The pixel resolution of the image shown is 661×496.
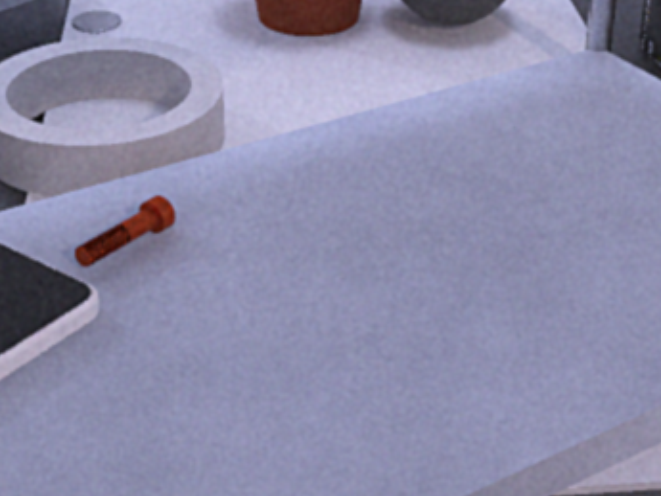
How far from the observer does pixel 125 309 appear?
0.45 m

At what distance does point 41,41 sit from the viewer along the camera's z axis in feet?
2.21

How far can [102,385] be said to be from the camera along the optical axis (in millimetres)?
419

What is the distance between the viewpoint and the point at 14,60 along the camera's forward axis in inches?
23.38

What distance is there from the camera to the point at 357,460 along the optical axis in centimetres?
39.0

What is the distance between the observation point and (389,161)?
536 millimetres

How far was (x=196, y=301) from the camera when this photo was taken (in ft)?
1.50

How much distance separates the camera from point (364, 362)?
0.43 metres

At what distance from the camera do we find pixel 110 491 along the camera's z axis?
380mm
